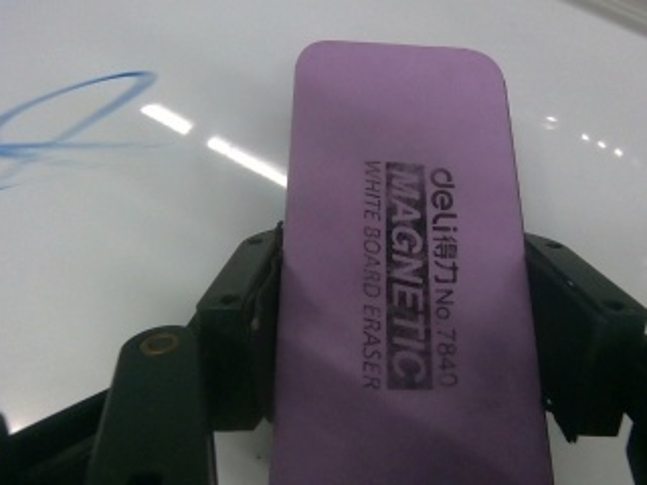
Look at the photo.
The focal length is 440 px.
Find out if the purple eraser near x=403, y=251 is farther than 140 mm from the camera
No.
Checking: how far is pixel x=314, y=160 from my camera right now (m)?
0.082 m.
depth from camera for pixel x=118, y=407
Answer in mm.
54 mm.
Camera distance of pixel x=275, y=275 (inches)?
3.1 in.
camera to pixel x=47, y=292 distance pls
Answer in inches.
4.5 in.
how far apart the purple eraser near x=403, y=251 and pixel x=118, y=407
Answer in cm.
4.9 cm.
